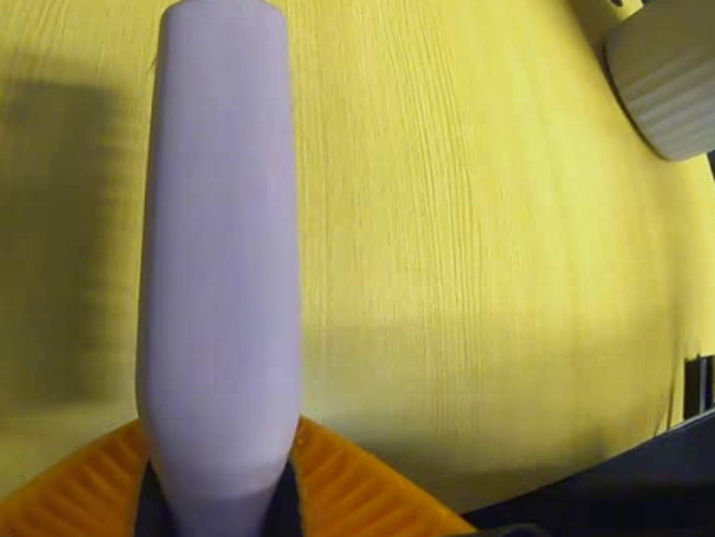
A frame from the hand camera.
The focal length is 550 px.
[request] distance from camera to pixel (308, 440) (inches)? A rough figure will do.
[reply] 5 in
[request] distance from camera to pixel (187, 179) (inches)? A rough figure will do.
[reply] 4 in
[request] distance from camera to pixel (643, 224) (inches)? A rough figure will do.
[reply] 18 in
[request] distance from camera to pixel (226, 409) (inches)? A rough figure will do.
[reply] 4 in
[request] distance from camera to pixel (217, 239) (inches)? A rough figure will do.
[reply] 4 in
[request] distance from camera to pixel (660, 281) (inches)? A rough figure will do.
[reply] 18 in
